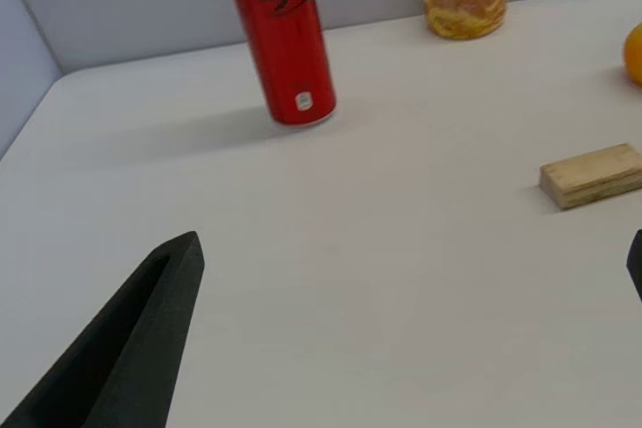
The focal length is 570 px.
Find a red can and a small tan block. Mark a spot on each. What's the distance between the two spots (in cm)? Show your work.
Red can: at (285, 45), depth ≈ 40.7 cm
Small tan block: at (603, 173), depth ≈ 34.7 cm
Difference across the image ≈ 23.1 cm
Depth difference = 40.7 - 34.7 = 6.0 cm
Total distance = sqrt(difference across the image^2 + depth difference^2) = sqrt(23.1^2 + 6.0^2) = 23.9 cm
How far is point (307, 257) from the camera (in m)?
0.351
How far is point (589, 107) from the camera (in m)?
0.432
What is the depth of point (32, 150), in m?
0.497
